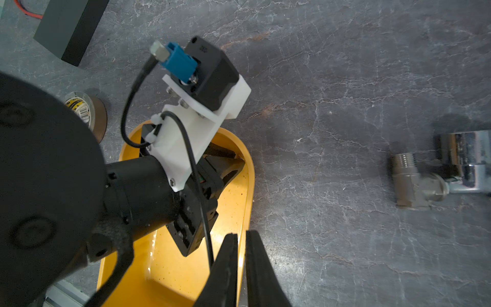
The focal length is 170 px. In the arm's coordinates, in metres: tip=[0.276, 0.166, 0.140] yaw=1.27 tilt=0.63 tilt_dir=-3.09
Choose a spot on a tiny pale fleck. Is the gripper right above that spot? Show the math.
Tiny pale fleck: at (299, 139)
Where the gripper would land: (267, 204)
Gap right in the picture: about 0.041 m
Gap up in the picture: about 0.077 m
Picture right, in the arm's axes = (cos(yaw), sin(yaw)) = (cos(1.27), sin(1.27)) = (0.296, 0.955)
Picture up, in the arm's axes = (-sin(yaw), cos(yaw)) = (-0.955, 0.296)
Move = gap right * picture right + gap up * picture up = 0.041 * (0.296, 0.955) + 0.077 * (-0.955, 0.296) = (-0.061, 0.062) m
Target = tip + move = (0.276, 0.166) + (-0.061, 0.062) = (0.215, 0.228) m
Distance to move = sqrt((-0.061)^2 + 0.062^2) = 0.087 m
Lined up (within 0.02 m)? 0.087 >= 0.02, so no
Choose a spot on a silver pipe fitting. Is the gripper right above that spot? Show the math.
Silver pipe fitting: at (425, 178)
Where the gripper would land: (267, 204)
Gap right in the picture: about 0.156 m
Gap up in the picture: about 0.034 m
Picture right, in the arm's axes = (cos(yaw), sin(yaw)) = (cos(1.27), sin(1.27)) = (0.296, 0.955)
Picture up, in the arm's axes = (-sin(yaw), cos(yaw)) = (-0.955, 0.296)
Move = gap right * picture right + gap up * picture up = 0.156 * (0.296, 0.955) + 0.034 * (-0.955, 0.296) = (0.014, 0.159) m
Target = tip + move = (0.276, 0.166) + (0.014, 0.159) = (0.290, 0.325) m
Distance to move = sqrt(0.014^2 + 0.159^2) = 0.160 m
Lined up (within 0.02 m)? 0.160 >= 0.02, so no
